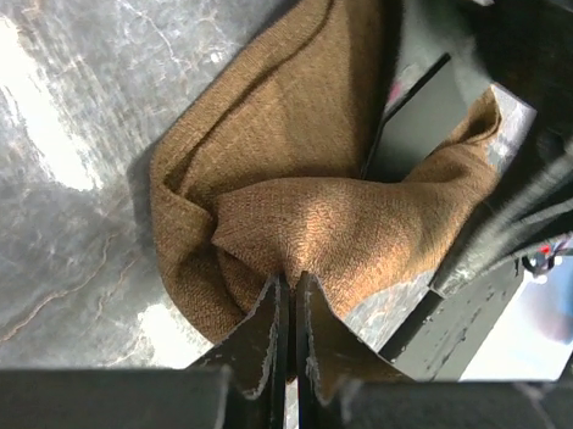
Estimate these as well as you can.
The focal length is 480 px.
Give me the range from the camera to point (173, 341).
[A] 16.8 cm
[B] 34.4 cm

[A]

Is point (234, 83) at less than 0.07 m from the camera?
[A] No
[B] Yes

[A]

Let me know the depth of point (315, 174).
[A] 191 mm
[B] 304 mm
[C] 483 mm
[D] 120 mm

[A]

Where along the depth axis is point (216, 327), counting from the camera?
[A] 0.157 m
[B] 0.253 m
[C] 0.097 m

[A]

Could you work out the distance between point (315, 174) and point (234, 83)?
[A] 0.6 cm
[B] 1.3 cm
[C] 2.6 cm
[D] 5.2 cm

[D]

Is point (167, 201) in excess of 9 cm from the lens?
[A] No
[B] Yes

[B]

